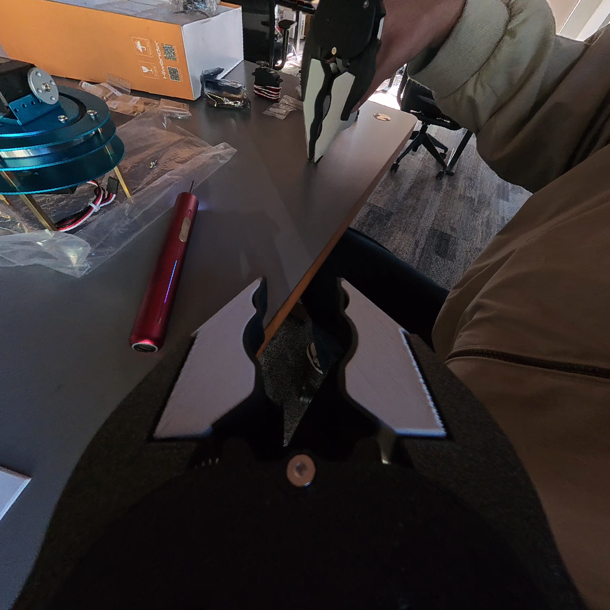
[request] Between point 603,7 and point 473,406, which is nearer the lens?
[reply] Point 473,406
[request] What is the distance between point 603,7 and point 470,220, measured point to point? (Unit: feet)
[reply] 13.9 ft
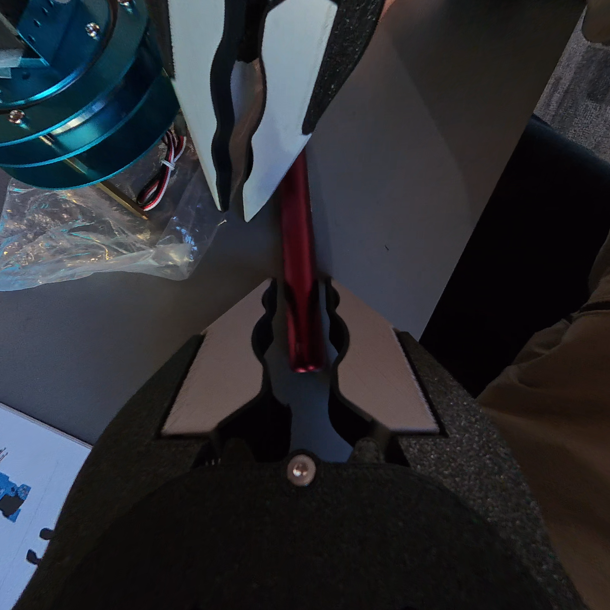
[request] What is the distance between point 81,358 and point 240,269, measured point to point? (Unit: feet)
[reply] 0.4 ft
